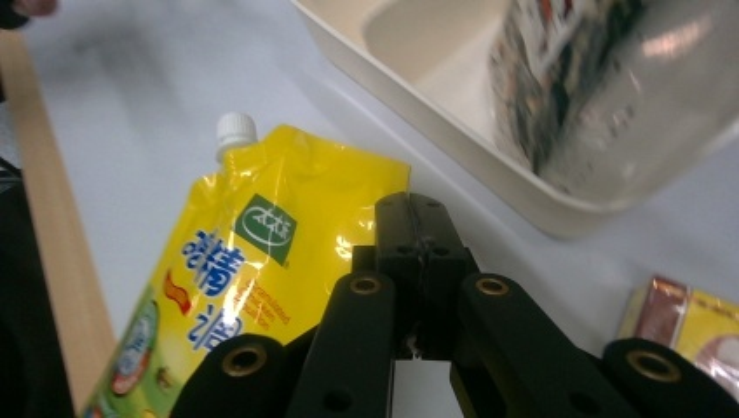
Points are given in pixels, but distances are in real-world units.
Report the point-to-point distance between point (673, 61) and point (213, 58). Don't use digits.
Two hundred ninety-five millimetres
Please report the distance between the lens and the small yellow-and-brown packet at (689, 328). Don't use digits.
One hundred thirty-three millimetres
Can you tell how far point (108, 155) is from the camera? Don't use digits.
Two hundred seventy-four millimetres
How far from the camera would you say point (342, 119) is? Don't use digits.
Two hundred forty-one millimetres
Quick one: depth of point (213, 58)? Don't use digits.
Two hundred ninety-six millimetres
